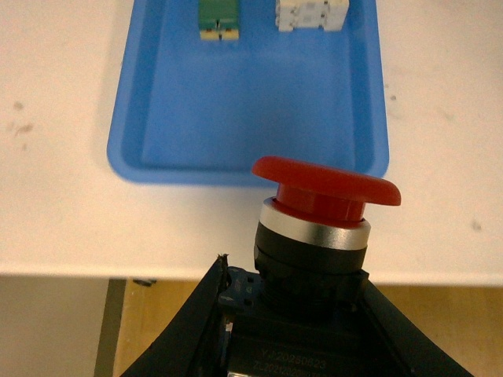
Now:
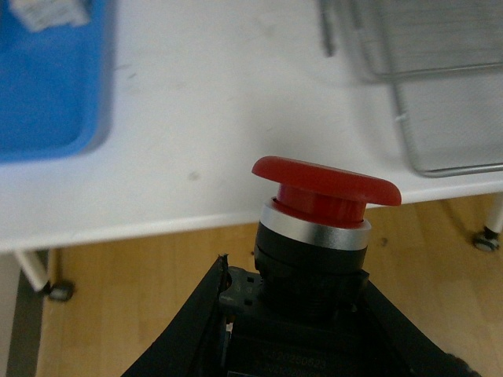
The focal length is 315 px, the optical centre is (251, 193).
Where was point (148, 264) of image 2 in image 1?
hidden
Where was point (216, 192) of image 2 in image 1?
hidden
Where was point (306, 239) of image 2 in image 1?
moved
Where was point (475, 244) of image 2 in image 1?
out of view
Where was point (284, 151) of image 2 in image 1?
hidden
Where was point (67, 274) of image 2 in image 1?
hidden
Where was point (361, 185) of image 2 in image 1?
on the gripper
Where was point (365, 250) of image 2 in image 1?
on the gripper
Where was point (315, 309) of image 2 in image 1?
on the gripper
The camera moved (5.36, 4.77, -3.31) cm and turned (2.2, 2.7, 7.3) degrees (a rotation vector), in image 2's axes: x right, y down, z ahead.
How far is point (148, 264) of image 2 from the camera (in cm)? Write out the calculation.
Match in image 1: hidden, so can't triangulate
Estimated depth ≈ 112.0 cm
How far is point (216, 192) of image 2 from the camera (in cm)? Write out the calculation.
Match in image 1: hidden, so can't triangulate
Estimated depth ≈ 33.6 cm
